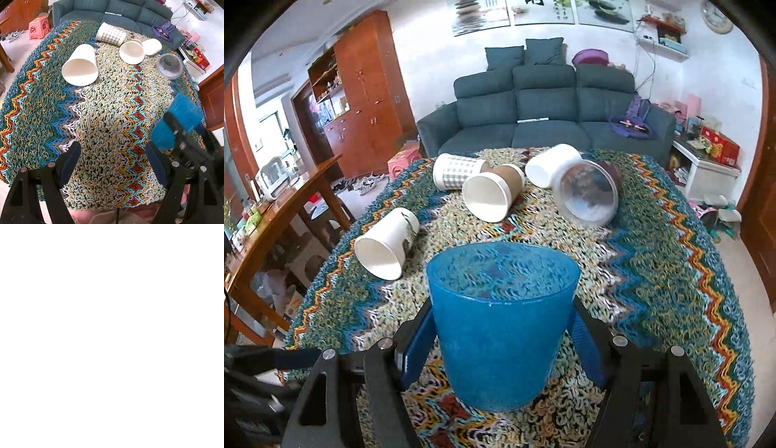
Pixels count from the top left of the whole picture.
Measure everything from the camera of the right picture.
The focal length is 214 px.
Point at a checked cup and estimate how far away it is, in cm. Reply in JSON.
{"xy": [458, 170], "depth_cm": 32.7}
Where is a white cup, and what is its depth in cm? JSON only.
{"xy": [551, 165], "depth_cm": 31.0}
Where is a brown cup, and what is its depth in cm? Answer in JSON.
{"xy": [493, 194], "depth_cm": 27.4}
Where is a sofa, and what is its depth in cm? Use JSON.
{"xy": [545, 114], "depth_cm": 160.5}
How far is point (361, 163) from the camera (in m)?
2.168
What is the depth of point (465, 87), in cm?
156.6
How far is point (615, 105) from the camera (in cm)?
137.3
